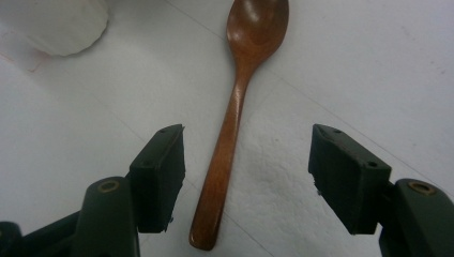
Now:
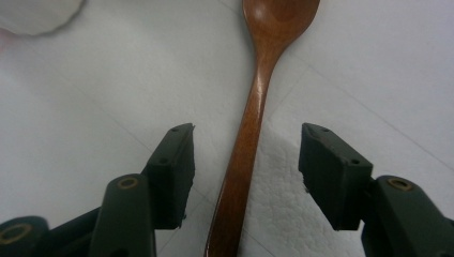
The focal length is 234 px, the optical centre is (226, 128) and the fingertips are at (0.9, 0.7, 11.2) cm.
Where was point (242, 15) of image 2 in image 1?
[227, 40]
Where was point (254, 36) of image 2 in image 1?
[235, 55]
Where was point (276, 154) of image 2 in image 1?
[255, 149]
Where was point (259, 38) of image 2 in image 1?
[239, 56]
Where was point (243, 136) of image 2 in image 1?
[225, 132]
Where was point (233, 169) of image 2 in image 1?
[217, 160]
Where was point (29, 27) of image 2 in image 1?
[61, 49]
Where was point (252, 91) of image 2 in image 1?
[232, 96]
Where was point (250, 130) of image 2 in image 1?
[230, 127]
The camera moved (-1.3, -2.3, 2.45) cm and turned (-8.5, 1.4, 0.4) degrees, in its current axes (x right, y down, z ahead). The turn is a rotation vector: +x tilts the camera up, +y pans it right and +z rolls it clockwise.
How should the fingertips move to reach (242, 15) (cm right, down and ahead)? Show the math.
Match in image 1: (227, 40)
Lens distortion: small
Corrected for the turn = (227, 40) rotated by (8.5, -1.4, -0.4) degrees = (220, -2)
Shift in x = 220 - 242 = -22 px
Pixels from centre = 220 - 226 = -6 px
Depth = (focal length · move right - pixels from centre · move ahead) / shift = (234 · (-1.3) - (-6) · 2.45) / (-22) = (-304.2 - (-14.7)) / (-22) = -289.5 / (-22) = 13.2 cm
Right of the camera = (x - centre x) · depth / focal length = (242 - 226) · 13.2 / 234 = 0.9 cm
Down from the camera = (y - centre y) · depth / focal length = (15 - 128) · 13.2 / 234 = -6.4 cm
Offset = (right, down, depth) - fingertips = (0.9, -6.4, 13.2) - (0.9, 0.7, 11.2) = (0.0, -7.1, 2.0) cm
Between the fingers? no
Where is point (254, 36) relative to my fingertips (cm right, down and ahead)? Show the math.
Match in image 1: (235, 55)
Lens distortion: small
Corrected for the turn = (235, 55) rotated by (8.5, -1.4, -0.4) degrees = (229, 15)
Shift in x = 229 - 254 = -25 px
Pixels from centre = 229 - 226 = 3 px
Depth = (focal length · move right - pixels from centre · move ahead) / shift = (234 · (-1.3) - 3 · 2.45) / (-25) = (-304.2 - 7.35) / (-25) = -311.55 / (-25) = 12.5 cm
Right of the camera = (x - centre x) · depth / focal length = (254 - 226) · 12.5 / 234 = 1.5 cm
Down from the camera = (y - centre y) · depth / focal length = (36 - 128) · 12.5 / 234 = -4.9 cm
Offset = (right, down, depth) - fingertips = (1.5, -4.9, 12.5) - (0.9, 0.7, 11.2) = (0.6, -5.6, 1.3) cm
Between the fingers? no
